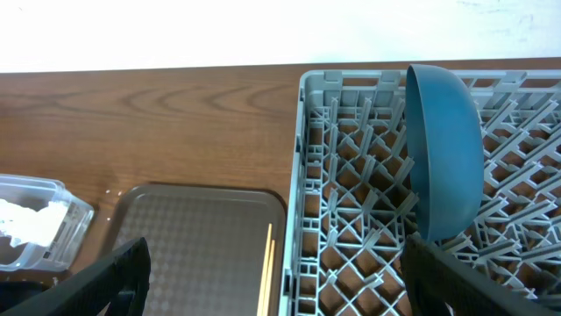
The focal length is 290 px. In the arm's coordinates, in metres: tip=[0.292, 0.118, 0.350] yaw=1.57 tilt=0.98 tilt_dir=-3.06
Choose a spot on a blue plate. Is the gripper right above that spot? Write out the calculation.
Blue plate: pixel (444, 143)
Where the gripper would land: (311, 313)
Error right in the picture: about 0.125 m
Error up in the picture: about 0.114 m
Picture right, in the arm's axes = (cos(yaw), sin(yaw)) = (cos(1.57), sin(1.57)) = (0.001, 1.000)
Picture up, in the arm's axes = (-sin(yaw), cos(yaw)) = (-1.000, 0.001)
Move = error right * picture right + error up * picture up = 0.125 * (0.001, 1.000) + 0.114 * (-1.000, 0.001) = (-0.114, 0.125) m
Target = tip + move = (0.292, 0.118) + (-0.114, 0.125) = (0.178, 0.243) m
Distance to move = sqrt((-0.114)^2 + 0.125^2) = 0.169 m
Lined up (within 0.02 m)? 0.169 >= 0.02, so no
